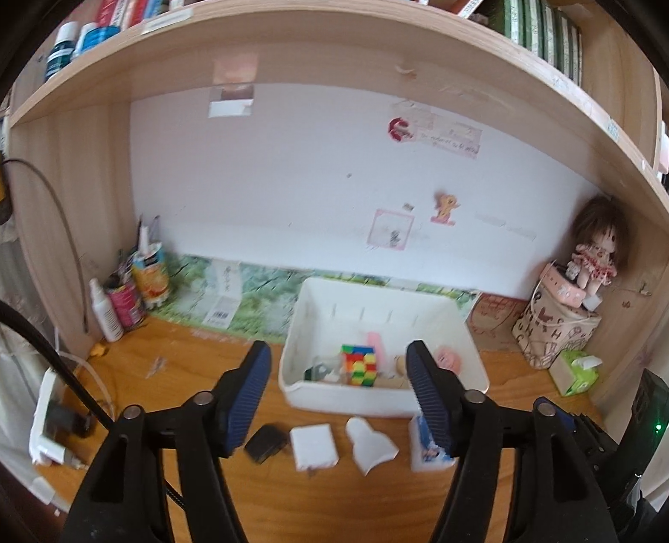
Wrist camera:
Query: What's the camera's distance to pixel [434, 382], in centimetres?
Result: Approx. 8.3 cm
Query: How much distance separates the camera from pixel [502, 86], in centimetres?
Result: Approx. 30.3 cm
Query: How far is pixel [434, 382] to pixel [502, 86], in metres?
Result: Approx. 0.502 m
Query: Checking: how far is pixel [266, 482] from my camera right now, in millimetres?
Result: Approx. 246 mm
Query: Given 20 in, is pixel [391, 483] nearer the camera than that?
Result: Yep
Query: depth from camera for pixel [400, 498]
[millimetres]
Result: Approx. 241 mm
